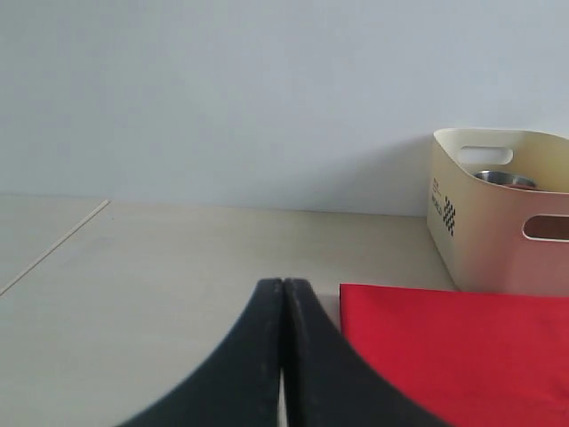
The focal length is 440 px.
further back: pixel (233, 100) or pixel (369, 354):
pixel (233, 100)
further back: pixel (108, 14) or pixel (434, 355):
pixel (108, 14)
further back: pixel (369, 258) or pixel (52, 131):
pixel (52, 131)
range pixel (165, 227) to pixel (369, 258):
28.6 centimeters
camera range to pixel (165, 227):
62.2 centimeters
